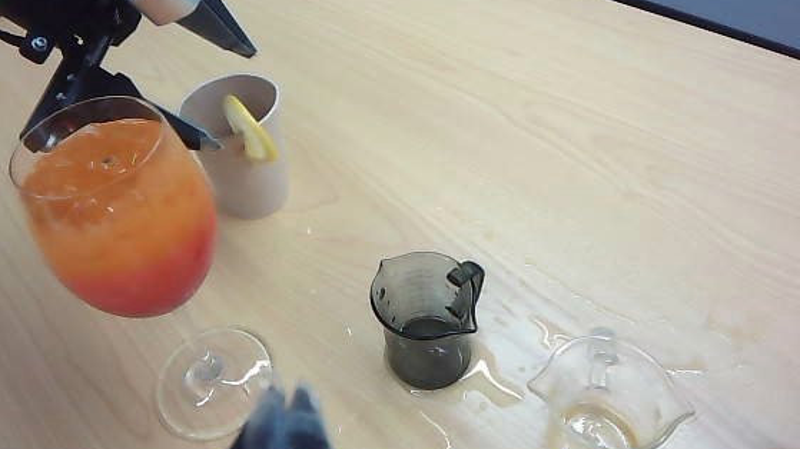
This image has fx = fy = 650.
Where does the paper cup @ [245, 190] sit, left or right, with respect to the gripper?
Left

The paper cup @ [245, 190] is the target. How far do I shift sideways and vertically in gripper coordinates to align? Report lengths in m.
0.075m left, 0.196m down

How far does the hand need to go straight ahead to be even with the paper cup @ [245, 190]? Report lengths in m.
0.329m

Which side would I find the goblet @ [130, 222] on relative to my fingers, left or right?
Left

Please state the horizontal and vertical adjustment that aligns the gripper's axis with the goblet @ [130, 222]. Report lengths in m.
0.084m left, 0.084m down

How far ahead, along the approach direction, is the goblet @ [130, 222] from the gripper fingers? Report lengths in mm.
148mm

